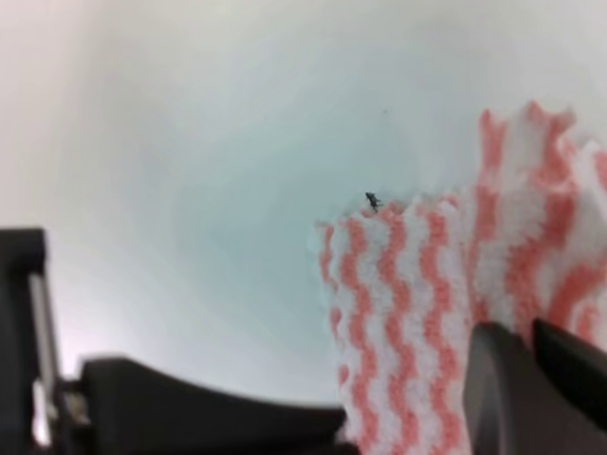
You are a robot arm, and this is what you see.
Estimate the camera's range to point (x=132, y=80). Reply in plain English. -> About 0.270 m from the camera.
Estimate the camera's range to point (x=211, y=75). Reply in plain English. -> About 0.250 m from the camera.
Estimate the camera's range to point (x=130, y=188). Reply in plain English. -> About 0.267 m from the camera.
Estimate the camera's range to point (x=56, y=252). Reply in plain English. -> About 0.286 m from the camera.
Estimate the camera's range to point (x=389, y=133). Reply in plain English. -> About 0.212 m from the camera.
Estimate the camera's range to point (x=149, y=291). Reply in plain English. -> About 0.258 m from the camera.
